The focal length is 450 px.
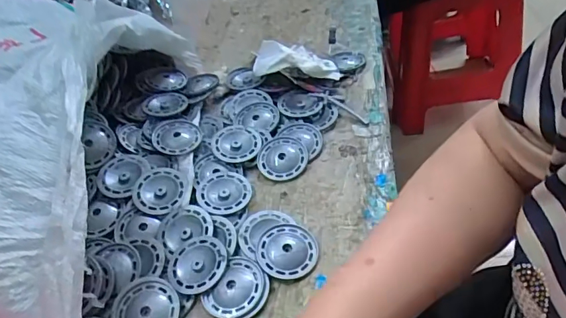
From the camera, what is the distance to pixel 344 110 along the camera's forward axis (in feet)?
1.819

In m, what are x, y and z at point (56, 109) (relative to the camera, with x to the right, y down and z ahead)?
(-0.208, -0.045, 0.411)

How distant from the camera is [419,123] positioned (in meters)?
1.393

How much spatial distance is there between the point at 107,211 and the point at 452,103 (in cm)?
112.0

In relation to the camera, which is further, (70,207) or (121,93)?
(121,93)

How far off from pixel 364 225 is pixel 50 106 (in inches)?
12.39

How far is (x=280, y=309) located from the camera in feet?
1.278

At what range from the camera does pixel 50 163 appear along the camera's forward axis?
38.3 cm

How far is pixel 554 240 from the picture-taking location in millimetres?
230

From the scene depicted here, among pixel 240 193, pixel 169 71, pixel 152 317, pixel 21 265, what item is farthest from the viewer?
pixel 169 71

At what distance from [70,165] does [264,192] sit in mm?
200

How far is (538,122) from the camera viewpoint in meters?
0.265

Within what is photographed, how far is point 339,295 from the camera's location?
0.894 feet

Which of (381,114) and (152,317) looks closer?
(152,317)

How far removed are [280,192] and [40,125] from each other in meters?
0.240

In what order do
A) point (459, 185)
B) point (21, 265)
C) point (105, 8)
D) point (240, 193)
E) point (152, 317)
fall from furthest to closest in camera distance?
1. point (105, 8)
2. point (240, 193)
3. point (152, 317)
4. point (21, 265)
5. point (459, 185)

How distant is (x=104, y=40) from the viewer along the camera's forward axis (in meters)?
0.524

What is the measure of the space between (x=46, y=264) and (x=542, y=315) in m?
0.324

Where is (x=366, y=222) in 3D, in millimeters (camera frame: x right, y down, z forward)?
(81, 62, 436)

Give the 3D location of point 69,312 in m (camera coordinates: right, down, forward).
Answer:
(-0.158, 0.114, 0.332)

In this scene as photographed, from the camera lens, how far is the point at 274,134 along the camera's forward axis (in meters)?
0.538

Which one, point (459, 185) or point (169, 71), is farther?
point (169, 71)

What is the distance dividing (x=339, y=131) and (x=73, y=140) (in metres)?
0.290
